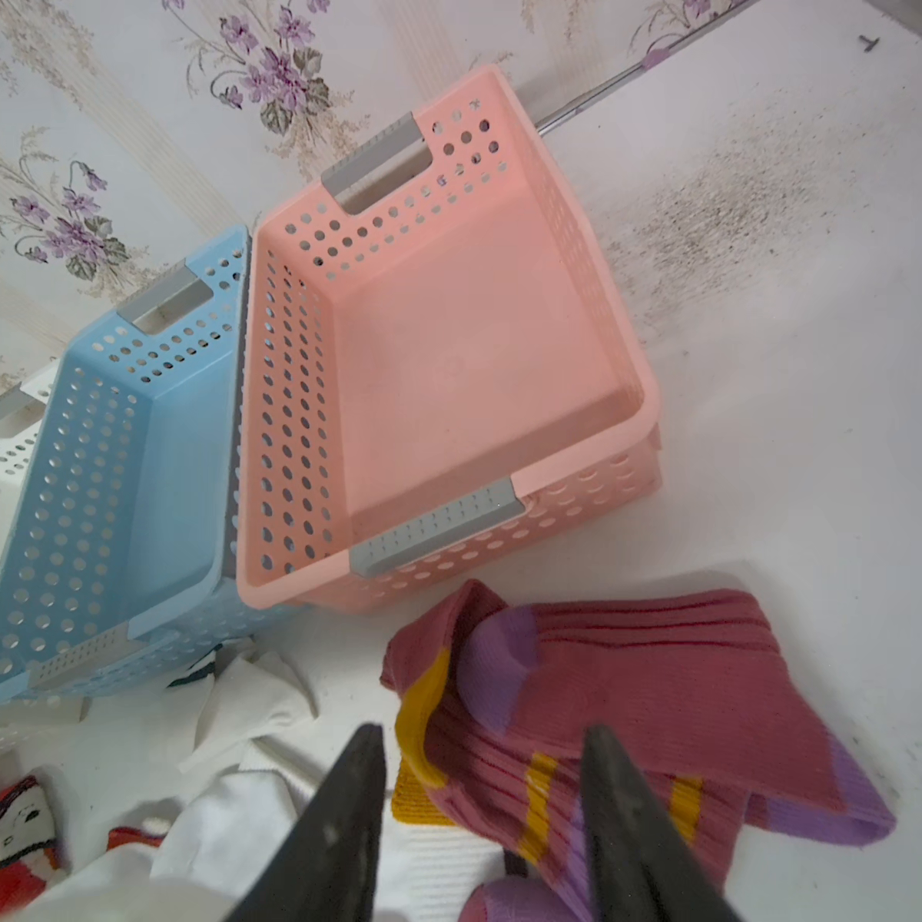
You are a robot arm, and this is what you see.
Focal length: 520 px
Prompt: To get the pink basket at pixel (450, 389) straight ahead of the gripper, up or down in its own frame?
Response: down

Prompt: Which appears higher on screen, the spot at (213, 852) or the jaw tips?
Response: the jaw tips

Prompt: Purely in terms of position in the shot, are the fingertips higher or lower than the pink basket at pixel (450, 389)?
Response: lower

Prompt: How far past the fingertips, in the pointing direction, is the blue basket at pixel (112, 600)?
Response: 25.1cm

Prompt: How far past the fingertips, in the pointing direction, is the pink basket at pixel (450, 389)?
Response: 26.9cm

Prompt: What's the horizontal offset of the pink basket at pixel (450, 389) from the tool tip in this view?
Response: left: 1.8cm

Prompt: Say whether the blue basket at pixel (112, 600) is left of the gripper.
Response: yes

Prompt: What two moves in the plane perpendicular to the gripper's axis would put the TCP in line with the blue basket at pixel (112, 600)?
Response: left: 28.6cm, down: 18.6cm

